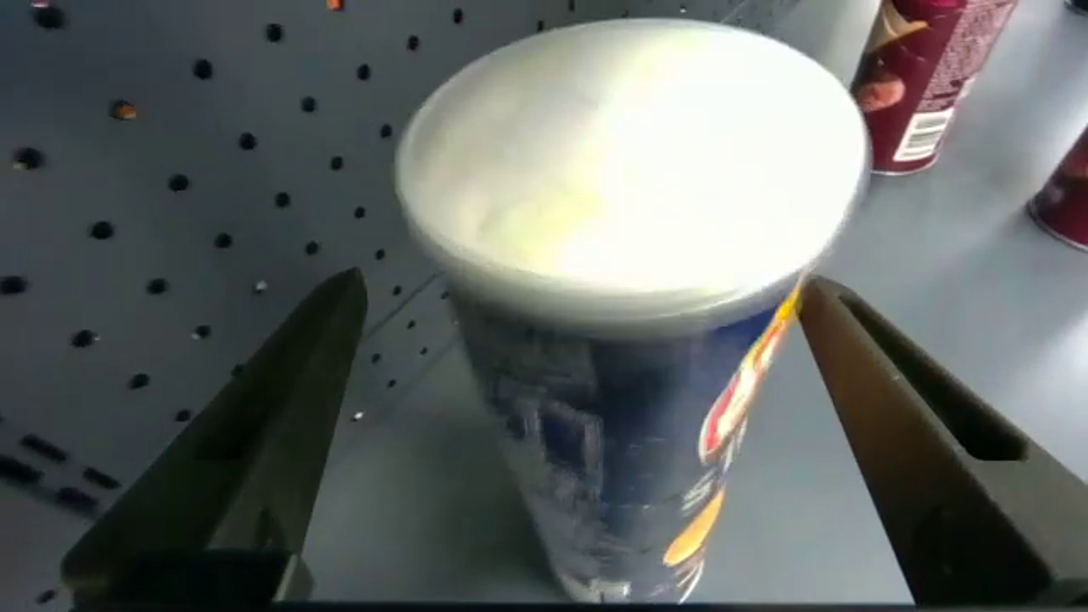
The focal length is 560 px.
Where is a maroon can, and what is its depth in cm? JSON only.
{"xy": [935, 34], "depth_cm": 29.6}
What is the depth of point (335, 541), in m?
0.262
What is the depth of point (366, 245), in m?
0.255
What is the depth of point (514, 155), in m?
0.083
